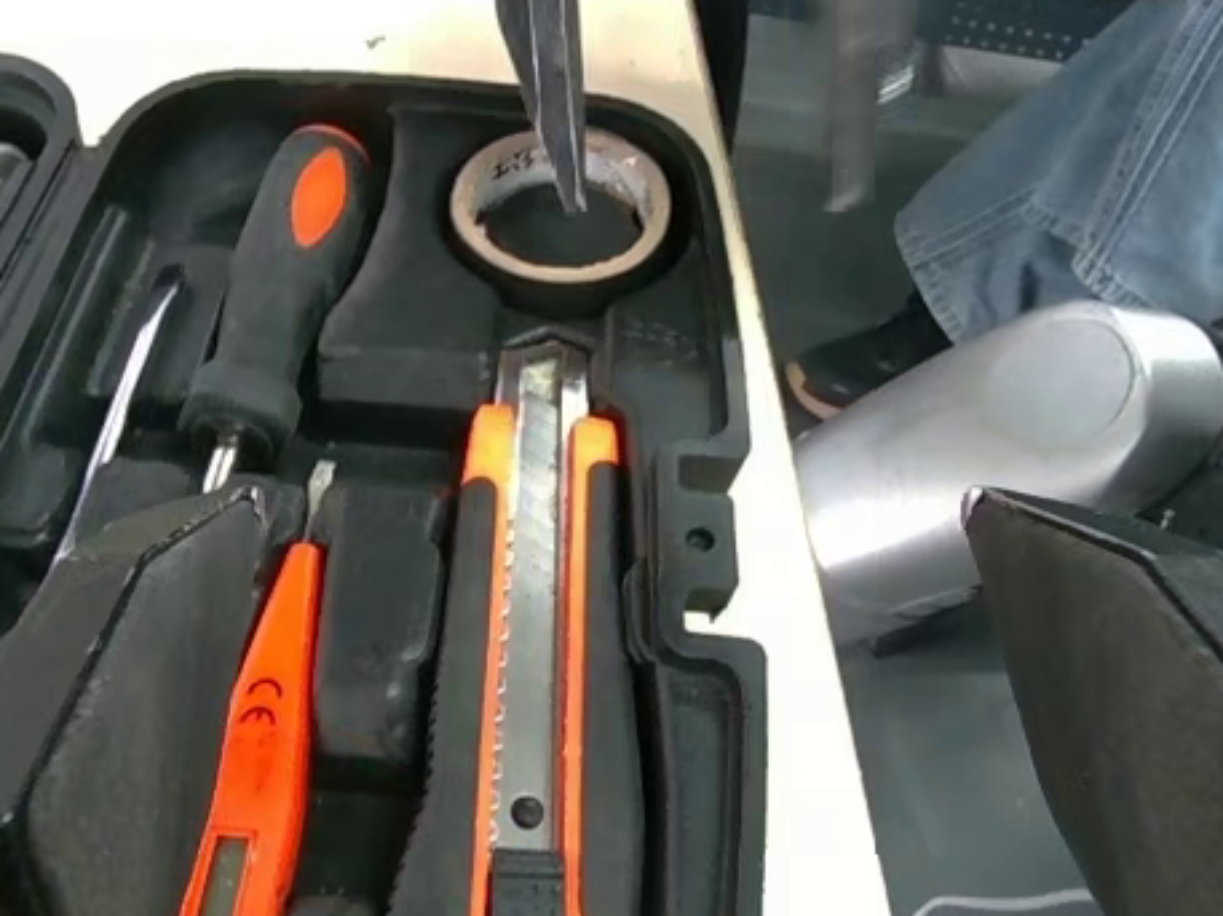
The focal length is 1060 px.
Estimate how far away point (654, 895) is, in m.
0.16
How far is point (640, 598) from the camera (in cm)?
18.1
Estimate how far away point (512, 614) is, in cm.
17.9
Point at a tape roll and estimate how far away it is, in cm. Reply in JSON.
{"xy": [507, 167], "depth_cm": 24.3}
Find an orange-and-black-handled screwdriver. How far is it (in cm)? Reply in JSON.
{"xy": [528, 831], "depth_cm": 16.2}
